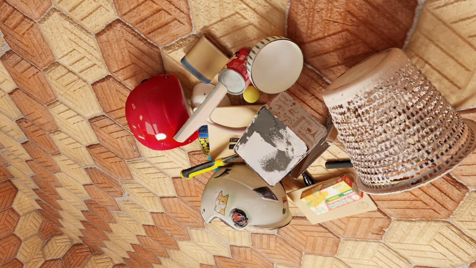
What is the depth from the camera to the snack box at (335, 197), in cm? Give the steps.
Edge pixels: (304, 204), (355, 185)
Real span across the view ~ 14.6 cm
Span in pixels = sqrt((355 - 304)**2 + (204 - 185)**2) = 54 px
Focal length ~ 340 px
Depth = focal length * real span / span in pixels = 340 * 14.6 / 54 = 91.9 cm
